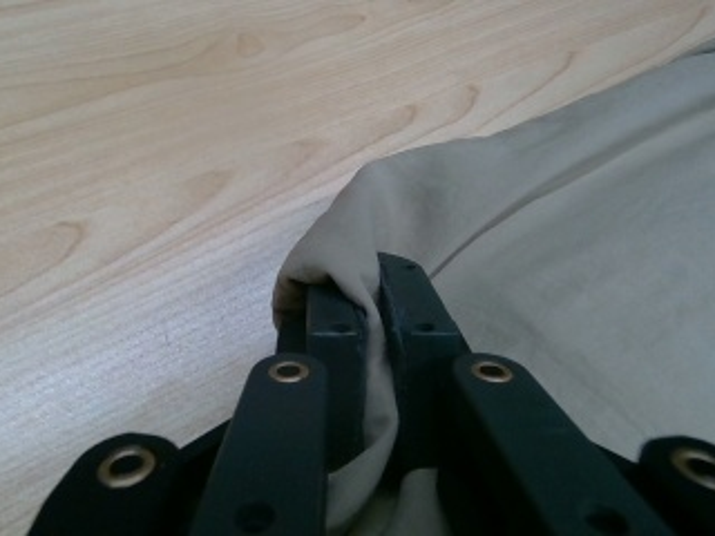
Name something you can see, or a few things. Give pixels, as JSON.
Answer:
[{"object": "cloth", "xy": [622, 244]}]

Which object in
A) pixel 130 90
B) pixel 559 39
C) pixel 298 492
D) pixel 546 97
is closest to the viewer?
pixel 298 492

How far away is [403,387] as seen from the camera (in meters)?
0.080

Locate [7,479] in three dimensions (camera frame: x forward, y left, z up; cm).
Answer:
(10.9, 8.5, -5.1)

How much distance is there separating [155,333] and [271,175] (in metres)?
0.068

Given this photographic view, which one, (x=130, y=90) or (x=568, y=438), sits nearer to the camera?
(x=568, y=438)

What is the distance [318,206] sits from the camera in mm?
167

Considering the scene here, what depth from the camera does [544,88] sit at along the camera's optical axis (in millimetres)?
225

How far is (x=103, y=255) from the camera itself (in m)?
0.141

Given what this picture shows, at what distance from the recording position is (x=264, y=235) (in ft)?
0.516

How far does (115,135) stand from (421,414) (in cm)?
14.4

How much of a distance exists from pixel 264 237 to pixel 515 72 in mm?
146

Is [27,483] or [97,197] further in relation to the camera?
[97,197]

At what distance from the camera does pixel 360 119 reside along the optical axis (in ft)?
0.628

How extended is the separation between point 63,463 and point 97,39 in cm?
15.9

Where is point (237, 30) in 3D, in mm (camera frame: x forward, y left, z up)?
(202, 51, 101)

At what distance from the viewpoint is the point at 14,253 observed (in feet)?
0.444

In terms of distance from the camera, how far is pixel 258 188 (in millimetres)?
166
